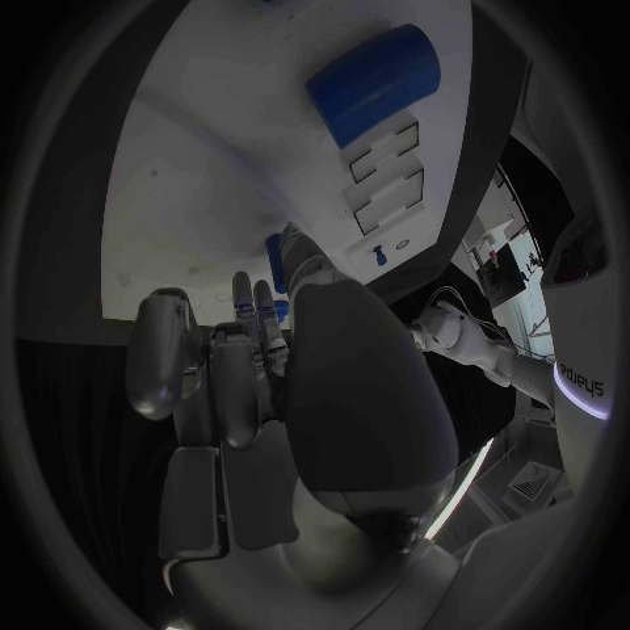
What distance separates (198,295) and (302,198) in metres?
0.143

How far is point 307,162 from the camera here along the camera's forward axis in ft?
0.339

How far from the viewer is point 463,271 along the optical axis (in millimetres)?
1218

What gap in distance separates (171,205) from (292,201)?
86 mm

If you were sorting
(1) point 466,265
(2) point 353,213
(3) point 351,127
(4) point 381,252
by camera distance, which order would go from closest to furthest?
(3) point 351,127
(2) point 353,213
(4) point 381,252
(1) point 466,265

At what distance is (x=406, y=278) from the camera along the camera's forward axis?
44.1 cm

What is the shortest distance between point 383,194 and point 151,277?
19.7cm

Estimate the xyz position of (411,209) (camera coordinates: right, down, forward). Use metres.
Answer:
(0.116, -0.097, 0.171)

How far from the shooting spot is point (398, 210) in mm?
147

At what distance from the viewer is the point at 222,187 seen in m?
0.084

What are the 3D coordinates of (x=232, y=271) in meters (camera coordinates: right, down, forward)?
(-0.070, -0.032, 0.150)

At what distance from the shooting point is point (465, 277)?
3.751 ft

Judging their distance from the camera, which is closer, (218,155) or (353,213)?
(218,155)

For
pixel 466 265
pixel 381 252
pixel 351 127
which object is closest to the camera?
pixel 351 127

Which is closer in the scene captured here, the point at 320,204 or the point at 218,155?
the point at 218,155

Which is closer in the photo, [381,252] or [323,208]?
[323,208]

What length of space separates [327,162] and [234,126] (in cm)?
6.6

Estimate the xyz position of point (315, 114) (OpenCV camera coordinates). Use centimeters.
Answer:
(0.3, -9.2, 7.7)

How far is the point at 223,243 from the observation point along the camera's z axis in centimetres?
12.0

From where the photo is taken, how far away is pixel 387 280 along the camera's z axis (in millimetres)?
391

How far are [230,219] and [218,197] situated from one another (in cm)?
1.8

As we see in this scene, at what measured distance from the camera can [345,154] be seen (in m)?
0.100

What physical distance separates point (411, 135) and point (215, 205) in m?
0.133
